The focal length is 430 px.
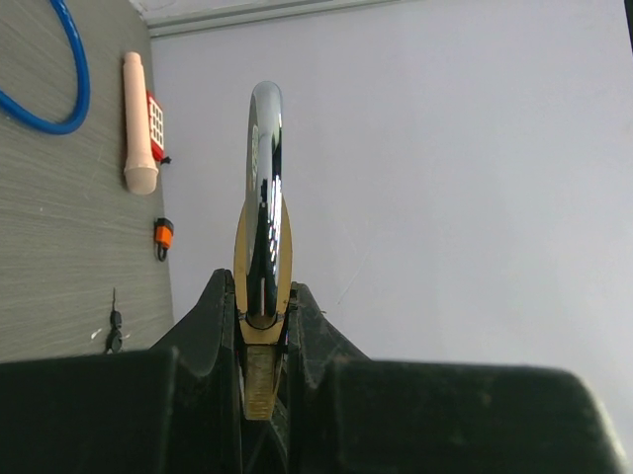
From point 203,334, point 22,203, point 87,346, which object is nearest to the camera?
point 203,334

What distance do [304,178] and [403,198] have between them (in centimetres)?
19.4

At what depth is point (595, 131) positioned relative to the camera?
33.45 inches

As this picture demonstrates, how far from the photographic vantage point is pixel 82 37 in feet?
1.76

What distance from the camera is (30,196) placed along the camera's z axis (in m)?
0.39

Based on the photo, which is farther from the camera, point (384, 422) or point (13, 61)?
point (13, 61)

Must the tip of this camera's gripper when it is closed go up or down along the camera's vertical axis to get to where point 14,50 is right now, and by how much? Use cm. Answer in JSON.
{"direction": "up", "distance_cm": 20.3}

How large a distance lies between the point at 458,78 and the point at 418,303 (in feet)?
1.46

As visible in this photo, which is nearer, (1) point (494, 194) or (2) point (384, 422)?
(2) point (384, 422)

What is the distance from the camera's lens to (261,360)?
4.40 inches

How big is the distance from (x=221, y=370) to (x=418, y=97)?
0.86 m

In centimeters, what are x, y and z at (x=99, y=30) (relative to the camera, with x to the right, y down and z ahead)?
(-31.4, -30.0, 58.8)

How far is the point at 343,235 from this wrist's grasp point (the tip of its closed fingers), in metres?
0.69

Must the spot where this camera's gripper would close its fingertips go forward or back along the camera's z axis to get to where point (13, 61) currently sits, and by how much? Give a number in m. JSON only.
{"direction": "forward", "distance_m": 0.243}

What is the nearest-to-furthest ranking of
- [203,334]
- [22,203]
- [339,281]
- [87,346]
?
[203,334] < [22,203] < [87,346] < [339,281]

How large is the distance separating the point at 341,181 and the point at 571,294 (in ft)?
1.55

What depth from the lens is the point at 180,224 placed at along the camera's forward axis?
2.716 feet

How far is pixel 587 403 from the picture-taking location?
3.5 cm

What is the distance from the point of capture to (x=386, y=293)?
0.82 meters

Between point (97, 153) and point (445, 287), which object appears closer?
point (97, 153)

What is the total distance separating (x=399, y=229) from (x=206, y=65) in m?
0.51

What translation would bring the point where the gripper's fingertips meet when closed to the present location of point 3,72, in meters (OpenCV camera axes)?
(-0.278, -0.174, 0.225)

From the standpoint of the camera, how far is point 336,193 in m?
0.84

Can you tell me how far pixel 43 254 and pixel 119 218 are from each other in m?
0.19

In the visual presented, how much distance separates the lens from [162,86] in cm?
85.0

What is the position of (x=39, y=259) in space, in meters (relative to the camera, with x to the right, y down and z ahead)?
(-0.275, 0.022, 0.398)

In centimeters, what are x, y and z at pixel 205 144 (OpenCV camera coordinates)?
(-22.5, -18.6, 84.3)
